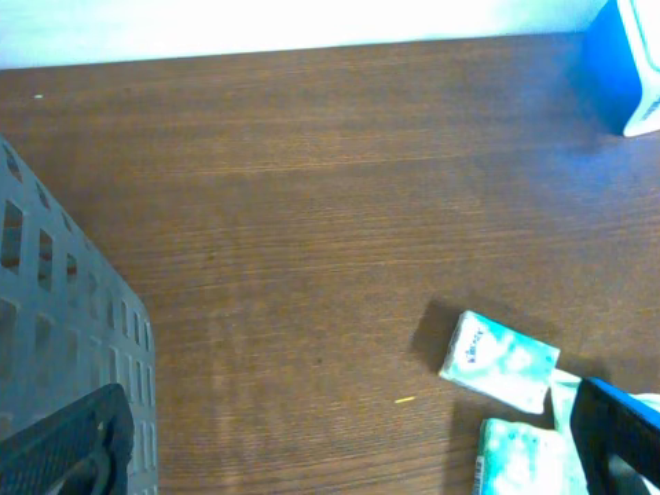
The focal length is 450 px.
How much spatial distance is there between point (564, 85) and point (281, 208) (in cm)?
32.5

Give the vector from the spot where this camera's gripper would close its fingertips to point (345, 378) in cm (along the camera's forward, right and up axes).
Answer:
(25.4, 0.8, -6.9)

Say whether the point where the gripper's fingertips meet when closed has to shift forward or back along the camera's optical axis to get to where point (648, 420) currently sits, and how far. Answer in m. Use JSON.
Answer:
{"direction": "back", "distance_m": 0.024}

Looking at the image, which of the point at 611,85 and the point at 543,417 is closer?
the point at 543,417

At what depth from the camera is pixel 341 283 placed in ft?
1.245

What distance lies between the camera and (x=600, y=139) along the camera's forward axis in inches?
16.97

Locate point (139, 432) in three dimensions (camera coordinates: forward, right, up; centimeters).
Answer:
(29.5, -12.3, -12.0)

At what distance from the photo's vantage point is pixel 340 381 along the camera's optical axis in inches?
13.72

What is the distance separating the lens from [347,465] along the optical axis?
32.5 centimetres

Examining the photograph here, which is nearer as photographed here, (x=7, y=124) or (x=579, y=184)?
(x=579, y=184)

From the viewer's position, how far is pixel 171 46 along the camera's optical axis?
46.8 centimetres

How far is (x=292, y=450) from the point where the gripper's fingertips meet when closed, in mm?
264

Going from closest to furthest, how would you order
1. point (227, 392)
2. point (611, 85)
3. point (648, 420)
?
1. point (648, 420)
2. point (227, 392)
3. point (611, 85)

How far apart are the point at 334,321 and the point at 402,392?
0.254 ft

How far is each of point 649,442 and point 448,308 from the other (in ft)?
1.004

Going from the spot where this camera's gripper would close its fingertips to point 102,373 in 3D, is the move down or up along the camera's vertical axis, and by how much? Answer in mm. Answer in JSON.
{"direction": "down", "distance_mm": 32}

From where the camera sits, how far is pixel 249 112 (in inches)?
17.63

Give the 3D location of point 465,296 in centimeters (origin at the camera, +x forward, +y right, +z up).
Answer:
(37.3, 11.5, -4.1)

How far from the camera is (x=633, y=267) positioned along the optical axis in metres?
0.379

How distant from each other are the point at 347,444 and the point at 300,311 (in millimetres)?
109

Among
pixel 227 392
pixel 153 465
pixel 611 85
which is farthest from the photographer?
pixel 611 85

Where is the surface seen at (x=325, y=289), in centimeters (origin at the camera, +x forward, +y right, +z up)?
(37.8, -0.4, -3.5)

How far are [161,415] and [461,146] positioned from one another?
1.154 ft

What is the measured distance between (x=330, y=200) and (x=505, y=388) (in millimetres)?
214

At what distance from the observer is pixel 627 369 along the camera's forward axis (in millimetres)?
346

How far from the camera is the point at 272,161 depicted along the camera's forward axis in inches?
16.78

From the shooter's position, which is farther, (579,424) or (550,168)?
(550,168)
